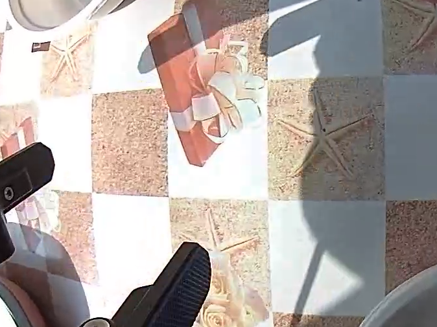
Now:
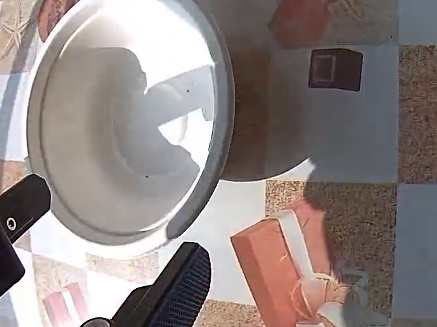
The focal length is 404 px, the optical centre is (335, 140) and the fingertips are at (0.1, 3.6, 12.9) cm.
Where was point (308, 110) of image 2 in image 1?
out of view
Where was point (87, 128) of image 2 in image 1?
out of view
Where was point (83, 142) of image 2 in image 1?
out of view
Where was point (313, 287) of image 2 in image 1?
[205, 61]
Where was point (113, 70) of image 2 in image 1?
out of view
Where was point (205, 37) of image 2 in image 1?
out of view
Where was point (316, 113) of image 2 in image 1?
out of view
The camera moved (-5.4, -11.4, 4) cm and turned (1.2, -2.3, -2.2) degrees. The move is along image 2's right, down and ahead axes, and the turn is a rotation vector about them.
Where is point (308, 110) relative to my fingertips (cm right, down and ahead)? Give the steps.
Match in image 1: out of view, so can't triangulate
Depth ≈ 18.9 cm
Right of the camera = (x - centre x) · depth / focal length = (308 - 335) · 18.9 / 404 = -1.3 cm
Down from the camera = (y - centre y) · depth / focal length = (110 - 140) · 18.9 / 404 = -1.4 cm
Offset = (right, down, depth) - fingertips = (-1.3, -1.4, 18.9) - (0.1, 3.6, 12.9) = (-1.4, -5.0, 6.0) cm
If I closed now, would that point be between the fingertips? no
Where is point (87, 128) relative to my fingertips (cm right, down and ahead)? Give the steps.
Match in image 1: out of view, so can't triangulate
Depth ≈ 19.4 cm
Right of the camera ≈ -13.8 cm
Down from the camera ≈ -0.7 cm
Offset = (right, down, depth) - fingertips = (-13.8, -0.7, 19.4) - (0.1, 3.6, 12.9) = (-13.9, -4.3, 6.5) cm
If I closed now, would that point be between the fingertips? no
